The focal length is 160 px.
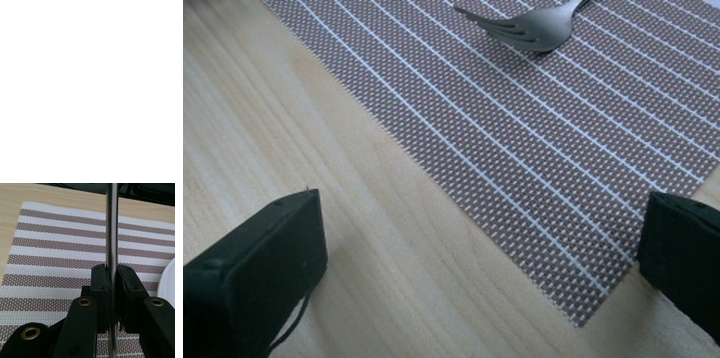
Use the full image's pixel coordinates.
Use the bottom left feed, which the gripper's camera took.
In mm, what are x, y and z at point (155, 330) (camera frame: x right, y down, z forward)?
(26, 23, 59)

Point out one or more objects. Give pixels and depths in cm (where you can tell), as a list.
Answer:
- striped placemat [53,249]: 17.3 cm
- thin metal knife [111,227]

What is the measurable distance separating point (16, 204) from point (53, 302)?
135mm

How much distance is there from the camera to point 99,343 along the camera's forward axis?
121mm

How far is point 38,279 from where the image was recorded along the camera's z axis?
0.497ft

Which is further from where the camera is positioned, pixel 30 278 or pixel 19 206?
pixel 19 206

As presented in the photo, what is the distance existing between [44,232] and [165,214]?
0.625 ft

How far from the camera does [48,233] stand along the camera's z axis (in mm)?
183

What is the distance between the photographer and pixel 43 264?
161 mm

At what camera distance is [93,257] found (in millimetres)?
176

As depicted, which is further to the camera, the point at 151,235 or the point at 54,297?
the point at 151,235

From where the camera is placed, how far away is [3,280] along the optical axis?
0.146 meters

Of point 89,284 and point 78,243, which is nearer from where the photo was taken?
point 89,284

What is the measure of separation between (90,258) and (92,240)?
0.026 meters

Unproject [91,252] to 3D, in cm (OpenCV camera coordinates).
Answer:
(0.5, -2.1, 17.9)

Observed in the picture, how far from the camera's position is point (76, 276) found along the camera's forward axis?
16.0cm

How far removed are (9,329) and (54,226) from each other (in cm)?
11.9

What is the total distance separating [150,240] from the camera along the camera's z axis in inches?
8.10
